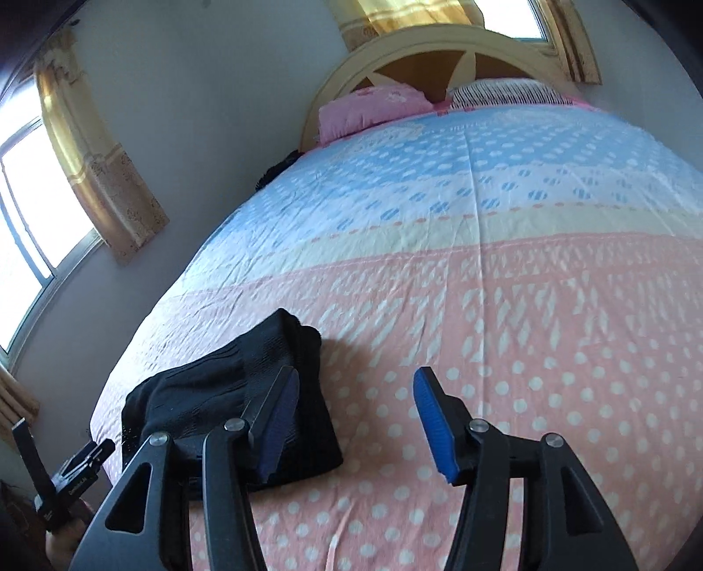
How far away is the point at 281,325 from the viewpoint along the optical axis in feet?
0.694

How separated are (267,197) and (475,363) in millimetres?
817

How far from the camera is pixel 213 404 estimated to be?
19.7cm

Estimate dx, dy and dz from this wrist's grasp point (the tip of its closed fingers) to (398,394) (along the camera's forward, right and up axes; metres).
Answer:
(0.053, 0.030, -0.029)

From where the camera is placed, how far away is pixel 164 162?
3.802 feet

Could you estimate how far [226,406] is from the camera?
0.192m

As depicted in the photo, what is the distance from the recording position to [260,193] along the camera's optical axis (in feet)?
3.179

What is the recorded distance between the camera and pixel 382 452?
15.4 centimetres

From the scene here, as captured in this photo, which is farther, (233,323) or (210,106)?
(210,106)

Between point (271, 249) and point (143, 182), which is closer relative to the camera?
point (271, 249)

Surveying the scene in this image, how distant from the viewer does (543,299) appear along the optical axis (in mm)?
180

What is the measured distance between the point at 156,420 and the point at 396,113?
132.6 cm

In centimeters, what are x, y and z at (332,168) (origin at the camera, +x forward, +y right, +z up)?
(73.1, -6.6, 39.7)

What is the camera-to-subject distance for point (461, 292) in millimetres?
224

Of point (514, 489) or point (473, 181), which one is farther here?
point (473, 181)

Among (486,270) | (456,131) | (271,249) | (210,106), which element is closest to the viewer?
(486,270)

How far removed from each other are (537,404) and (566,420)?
0.078 feet

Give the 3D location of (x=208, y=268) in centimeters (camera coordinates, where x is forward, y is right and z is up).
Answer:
(54.7, -33.1, 7.8)

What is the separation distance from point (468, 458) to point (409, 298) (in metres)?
0.189

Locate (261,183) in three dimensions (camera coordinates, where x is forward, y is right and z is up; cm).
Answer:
(151.4, -58.5, 75.2)

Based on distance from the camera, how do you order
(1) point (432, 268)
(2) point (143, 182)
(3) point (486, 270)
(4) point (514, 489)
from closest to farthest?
1. (4) point (514, 489)
2. (3) point (486, 270)
3. (1) point (432, 268)
4. (2) point (143, 182)

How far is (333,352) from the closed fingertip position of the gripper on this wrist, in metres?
0.107

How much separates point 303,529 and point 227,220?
934mm

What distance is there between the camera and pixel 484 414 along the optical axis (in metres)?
0.145

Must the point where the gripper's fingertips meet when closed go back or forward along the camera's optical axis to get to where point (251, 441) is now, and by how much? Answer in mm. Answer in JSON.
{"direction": "back", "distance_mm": 61}

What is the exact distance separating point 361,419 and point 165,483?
14.8cm

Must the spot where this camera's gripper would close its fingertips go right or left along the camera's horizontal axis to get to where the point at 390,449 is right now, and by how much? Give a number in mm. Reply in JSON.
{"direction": "right", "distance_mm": 22}
